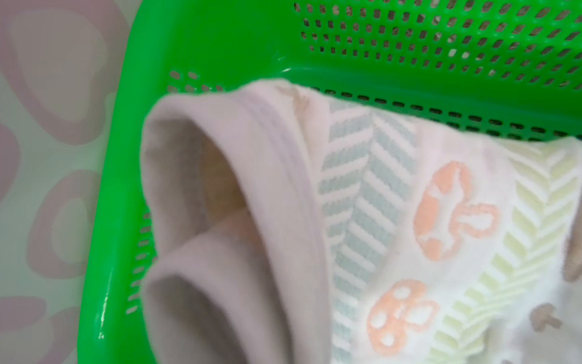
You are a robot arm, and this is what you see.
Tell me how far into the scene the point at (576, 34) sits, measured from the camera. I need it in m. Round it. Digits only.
0.14

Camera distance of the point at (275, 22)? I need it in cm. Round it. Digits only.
18

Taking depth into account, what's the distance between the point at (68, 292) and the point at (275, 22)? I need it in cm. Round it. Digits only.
19

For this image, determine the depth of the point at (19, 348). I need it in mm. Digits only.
152

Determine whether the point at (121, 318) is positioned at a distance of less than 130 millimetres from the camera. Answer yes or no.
no

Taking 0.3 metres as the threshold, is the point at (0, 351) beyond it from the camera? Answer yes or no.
no

